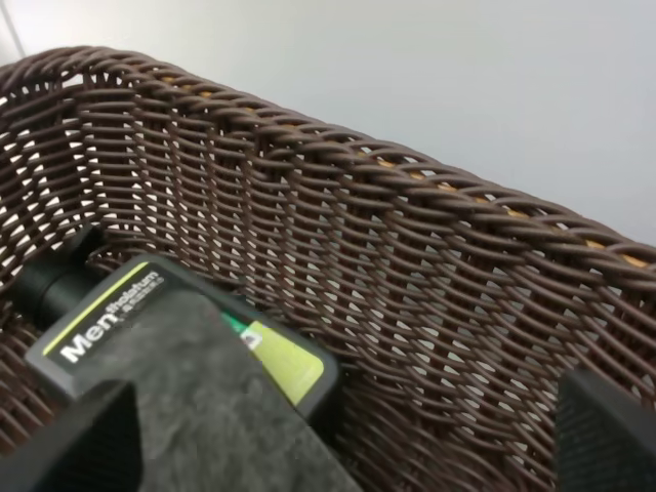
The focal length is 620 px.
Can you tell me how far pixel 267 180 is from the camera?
0.23 meters

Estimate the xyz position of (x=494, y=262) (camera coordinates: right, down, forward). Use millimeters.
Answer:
(55, 4, 203)

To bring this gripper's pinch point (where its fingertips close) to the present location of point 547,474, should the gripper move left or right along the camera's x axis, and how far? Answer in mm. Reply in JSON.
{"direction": "right", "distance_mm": 74}

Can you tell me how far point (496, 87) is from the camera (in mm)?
271

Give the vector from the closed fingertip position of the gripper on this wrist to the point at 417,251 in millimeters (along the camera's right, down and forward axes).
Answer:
(27, -30, 96)

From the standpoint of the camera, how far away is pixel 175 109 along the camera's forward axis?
240 millimetres

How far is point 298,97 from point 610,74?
0.15m

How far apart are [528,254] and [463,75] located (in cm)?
11.2

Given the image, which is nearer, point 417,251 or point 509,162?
point 417,251

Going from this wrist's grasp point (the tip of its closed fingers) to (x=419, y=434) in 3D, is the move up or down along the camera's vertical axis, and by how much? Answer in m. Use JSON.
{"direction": "down", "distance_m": 0.043}

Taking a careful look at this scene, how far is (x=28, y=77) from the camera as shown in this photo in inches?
9.57

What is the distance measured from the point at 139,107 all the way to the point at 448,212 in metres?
0.13

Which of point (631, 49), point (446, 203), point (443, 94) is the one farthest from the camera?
point (443, 94)

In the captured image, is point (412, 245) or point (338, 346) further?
point (338, 346)

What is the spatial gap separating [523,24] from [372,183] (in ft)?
0.33

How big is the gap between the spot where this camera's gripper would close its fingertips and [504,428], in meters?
0.13

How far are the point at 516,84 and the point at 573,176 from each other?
49 millimetres

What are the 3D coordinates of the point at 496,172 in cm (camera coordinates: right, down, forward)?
(8.1, -3.7, 29.6)

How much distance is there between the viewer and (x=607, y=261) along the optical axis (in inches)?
7.07

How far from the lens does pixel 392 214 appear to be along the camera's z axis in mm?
213

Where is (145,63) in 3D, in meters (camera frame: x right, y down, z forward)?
(-0.071, -0.073, 0.245)

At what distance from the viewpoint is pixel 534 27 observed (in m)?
0.25

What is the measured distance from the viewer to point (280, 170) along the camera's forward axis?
227mm

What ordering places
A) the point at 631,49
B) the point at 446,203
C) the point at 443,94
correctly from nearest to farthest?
the point at 446,203 < the point at 631,49 < the point at 443,94

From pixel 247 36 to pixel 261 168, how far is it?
0.12 meters

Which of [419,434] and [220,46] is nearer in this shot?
[419,434]

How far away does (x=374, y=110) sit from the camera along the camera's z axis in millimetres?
311
